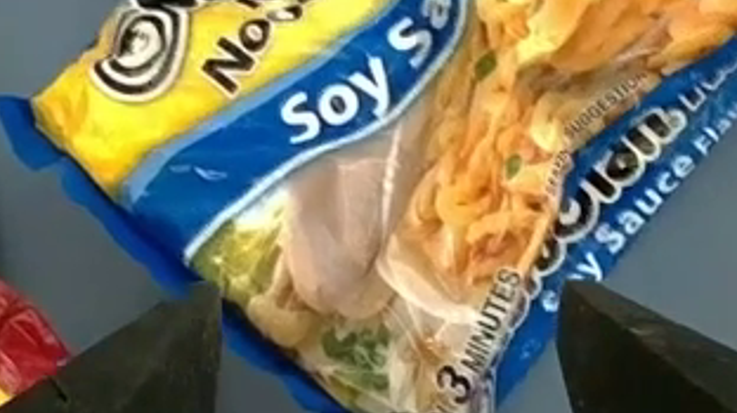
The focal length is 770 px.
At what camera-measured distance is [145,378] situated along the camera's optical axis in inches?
2.95

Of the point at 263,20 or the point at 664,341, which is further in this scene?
the point at 263,20

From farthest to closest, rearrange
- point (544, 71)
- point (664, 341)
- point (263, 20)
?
point (263, 20) > point (544, 71) > point (664, 341)

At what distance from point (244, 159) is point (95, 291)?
60 millimetres

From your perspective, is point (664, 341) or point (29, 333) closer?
point (664, 341)

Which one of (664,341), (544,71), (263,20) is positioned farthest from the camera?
(263,20)

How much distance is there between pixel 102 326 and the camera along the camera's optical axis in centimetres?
16.6

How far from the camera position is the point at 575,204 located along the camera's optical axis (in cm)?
12.9

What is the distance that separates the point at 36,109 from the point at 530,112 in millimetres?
97

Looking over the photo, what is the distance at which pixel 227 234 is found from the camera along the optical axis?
0.131 metres

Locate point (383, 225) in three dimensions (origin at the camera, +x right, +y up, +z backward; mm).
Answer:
(2, -3, -118)

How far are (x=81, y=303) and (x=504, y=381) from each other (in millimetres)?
94

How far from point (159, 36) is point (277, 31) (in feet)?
0.080

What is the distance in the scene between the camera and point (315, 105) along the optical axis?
0.423 feet

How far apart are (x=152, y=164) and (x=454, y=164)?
5.8 cm

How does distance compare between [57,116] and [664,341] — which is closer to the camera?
[664,341]

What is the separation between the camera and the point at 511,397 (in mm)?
139

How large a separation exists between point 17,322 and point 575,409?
84 mm

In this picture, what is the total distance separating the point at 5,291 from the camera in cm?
11.7

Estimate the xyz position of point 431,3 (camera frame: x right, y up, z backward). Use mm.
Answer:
(10, 32, -123)

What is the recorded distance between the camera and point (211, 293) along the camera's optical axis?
0.333ft

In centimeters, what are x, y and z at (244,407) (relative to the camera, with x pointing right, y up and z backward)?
(-2.5, -4.0, -15.4)

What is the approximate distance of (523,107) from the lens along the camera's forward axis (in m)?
0.114
